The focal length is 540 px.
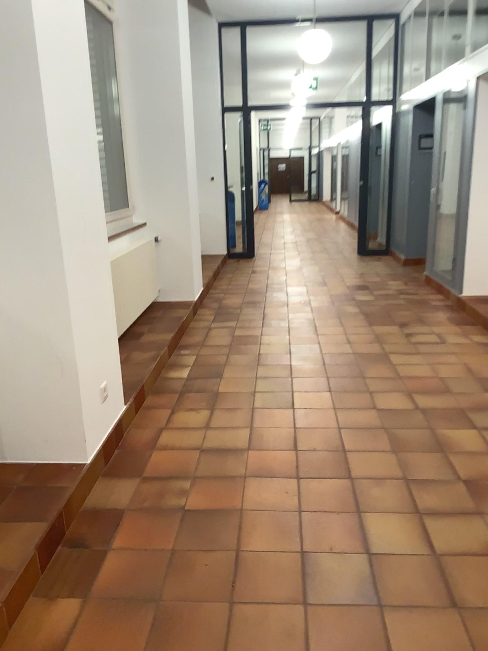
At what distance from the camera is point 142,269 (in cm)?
473

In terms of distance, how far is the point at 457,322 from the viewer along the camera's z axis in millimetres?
4816

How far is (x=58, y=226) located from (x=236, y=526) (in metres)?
1.43

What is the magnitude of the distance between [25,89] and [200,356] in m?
2.44

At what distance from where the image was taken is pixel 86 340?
2.54 m

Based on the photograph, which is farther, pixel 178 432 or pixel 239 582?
pixel 178 432

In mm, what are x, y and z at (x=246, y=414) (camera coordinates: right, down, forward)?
(21, 572, 3201)

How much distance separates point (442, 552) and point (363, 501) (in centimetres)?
40

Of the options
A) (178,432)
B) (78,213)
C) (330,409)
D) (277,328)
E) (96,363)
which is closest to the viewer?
(78,213)

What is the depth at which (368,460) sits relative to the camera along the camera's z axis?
2.65 m

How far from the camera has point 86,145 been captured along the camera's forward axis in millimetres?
2492

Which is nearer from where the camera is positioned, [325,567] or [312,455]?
[325,567]

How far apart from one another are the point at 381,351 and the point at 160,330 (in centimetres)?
183

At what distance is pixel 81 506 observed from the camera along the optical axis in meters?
2.34

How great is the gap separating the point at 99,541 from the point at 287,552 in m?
0.74

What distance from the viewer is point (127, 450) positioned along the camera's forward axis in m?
2.81

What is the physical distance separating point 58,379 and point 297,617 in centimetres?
140

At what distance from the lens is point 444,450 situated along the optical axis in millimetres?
2719

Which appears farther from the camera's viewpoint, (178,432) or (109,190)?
(109,190)

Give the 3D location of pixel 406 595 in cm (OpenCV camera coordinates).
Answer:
(55, 93, 181)

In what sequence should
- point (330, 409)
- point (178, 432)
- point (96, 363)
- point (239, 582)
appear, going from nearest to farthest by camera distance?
1. point (239, 582)
2. point (96, 363)
3. point (178, 432)
4. point (330, 409)

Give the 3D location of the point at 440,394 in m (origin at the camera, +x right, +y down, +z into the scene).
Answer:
(1.24, 0.48, 3.38)

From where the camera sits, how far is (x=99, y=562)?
6.63 ft
